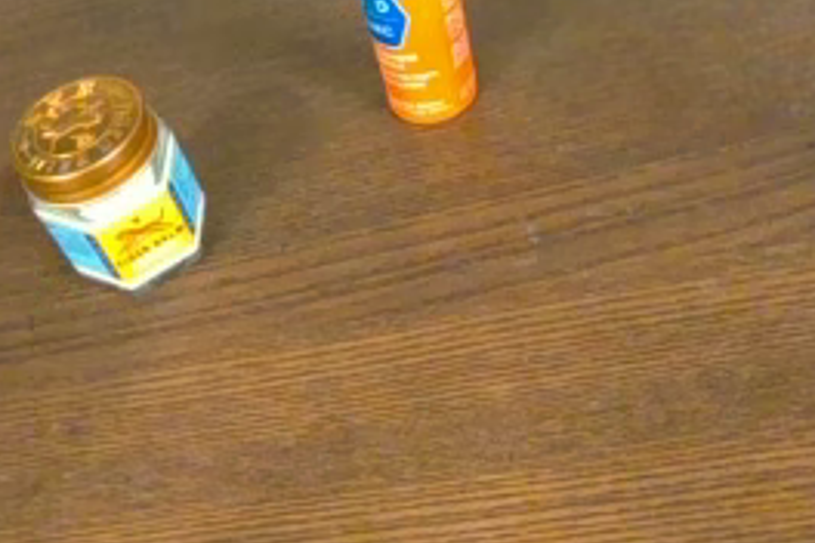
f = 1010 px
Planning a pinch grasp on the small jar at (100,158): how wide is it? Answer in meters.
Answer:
0.043 m or so.
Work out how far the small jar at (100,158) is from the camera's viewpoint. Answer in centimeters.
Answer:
Estimated at 26.1 cm.
